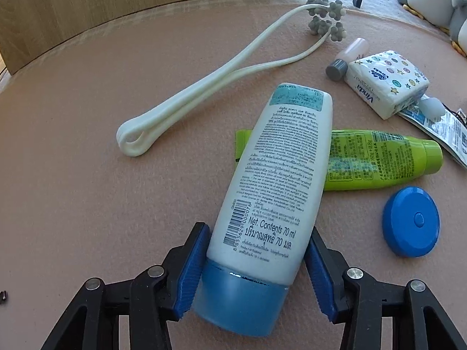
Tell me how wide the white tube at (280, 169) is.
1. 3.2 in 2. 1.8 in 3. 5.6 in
2
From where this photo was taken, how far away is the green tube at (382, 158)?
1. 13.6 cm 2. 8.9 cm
1
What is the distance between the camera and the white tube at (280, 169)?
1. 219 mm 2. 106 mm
2
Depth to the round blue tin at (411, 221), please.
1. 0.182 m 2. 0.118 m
2
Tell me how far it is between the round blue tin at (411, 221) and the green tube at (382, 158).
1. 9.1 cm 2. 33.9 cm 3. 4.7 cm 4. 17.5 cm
3
